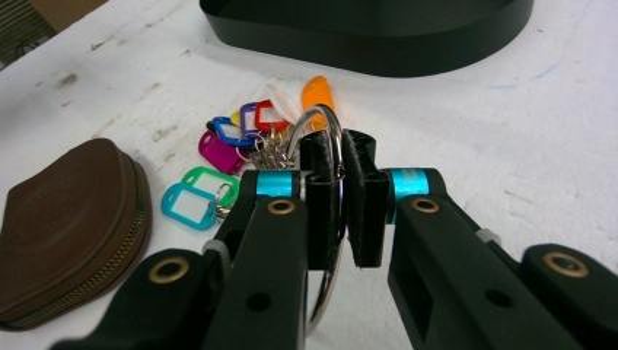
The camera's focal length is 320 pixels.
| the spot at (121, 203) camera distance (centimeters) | 17 |
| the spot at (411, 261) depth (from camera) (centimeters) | 7 |
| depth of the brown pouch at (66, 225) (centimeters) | 17 |
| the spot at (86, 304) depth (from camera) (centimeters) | 17 |
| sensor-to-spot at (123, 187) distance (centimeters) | 18 |
